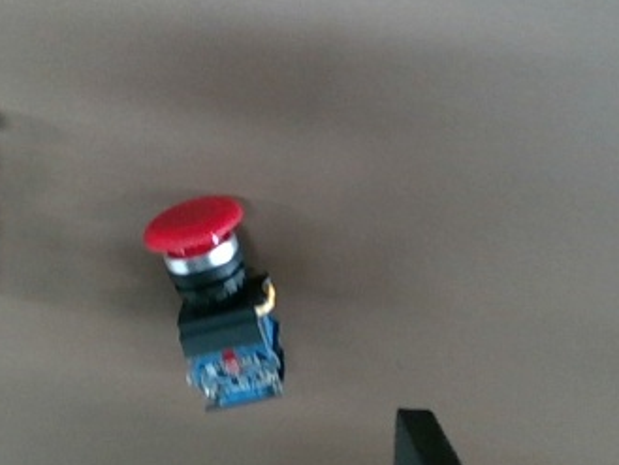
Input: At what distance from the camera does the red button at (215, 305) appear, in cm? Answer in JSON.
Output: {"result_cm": 28.2}
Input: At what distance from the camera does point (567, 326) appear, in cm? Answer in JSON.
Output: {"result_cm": 30.9}
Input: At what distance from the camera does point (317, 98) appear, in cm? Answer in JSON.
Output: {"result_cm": 27.6}
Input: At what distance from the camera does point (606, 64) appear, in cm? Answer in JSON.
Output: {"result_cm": 27.2}
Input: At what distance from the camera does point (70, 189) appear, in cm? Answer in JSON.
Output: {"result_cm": 28.8}
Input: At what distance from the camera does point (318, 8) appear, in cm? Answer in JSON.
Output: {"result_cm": 26.4}
